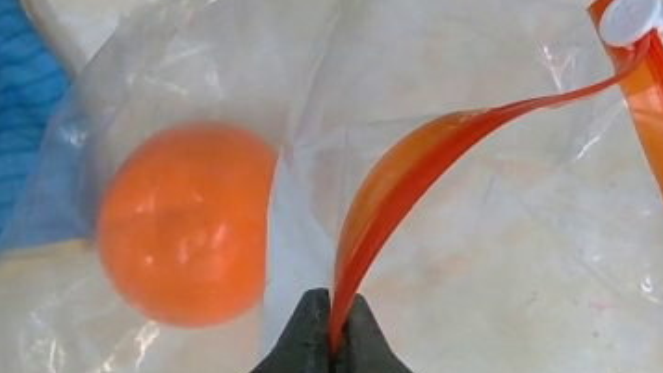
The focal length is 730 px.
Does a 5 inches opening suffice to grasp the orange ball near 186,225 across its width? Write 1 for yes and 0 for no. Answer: 1
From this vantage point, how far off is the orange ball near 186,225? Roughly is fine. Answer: 11 inches
